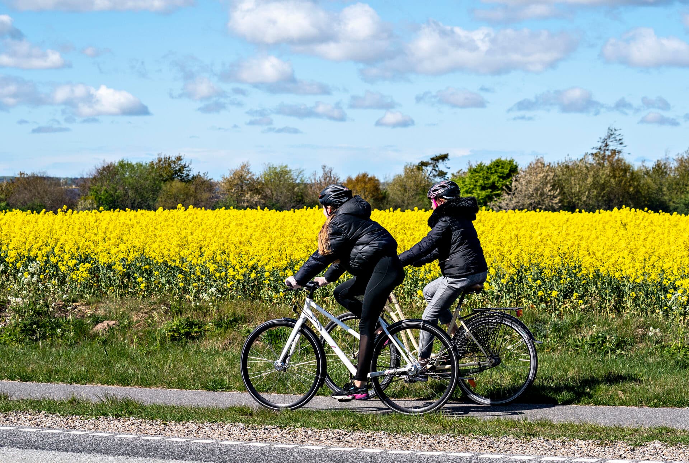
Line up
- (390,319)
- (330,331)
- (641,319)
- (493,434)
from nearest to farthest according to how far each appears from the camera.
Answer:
(493,434)
(330,331)
(390,319)
(641,319)

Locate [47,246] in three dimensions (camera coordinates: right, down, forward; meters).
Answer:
(-6.58, 0.33, 16.75)

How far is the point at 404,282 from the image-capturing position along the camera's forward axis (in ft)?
42.3

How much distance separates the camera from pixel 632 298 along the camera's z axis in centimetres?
1242

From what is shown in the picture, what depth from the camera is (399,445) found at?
6.03 m

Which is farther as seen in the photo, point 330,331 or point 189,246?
point 189,246

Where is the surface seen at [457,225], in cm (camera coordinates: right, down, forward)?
(107, -5, 717)

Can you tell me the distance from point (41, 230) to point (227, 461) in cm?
1356

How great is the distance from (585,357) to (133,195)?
47116 millimetres

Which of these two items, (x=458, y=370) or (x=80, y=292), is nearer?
(x=458, y=370)

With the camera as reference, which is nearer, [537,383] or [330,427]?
[330,427]

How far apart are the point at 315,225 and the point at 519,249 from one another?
477 centimetres

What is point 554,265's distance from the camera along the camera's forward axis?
13.1 metres

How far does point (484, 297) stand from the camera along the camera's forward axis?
12.7 metres

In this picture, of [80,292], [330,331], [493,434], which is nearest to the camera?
[493,434]

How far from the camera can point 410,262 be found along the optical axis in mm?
7086

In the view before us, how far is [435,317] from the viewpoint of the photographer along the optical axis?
736cm

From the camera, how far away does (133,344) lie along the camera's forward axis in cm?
1059

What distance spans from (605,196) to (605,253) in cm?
4507

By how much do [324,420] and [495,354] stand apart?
1.84m

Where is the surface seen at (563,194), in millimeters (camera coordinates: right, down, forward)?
(16044, -2716, 55250)

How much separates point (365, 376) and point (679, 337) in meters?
5.68

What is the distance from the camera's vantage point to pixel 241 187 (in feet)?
190
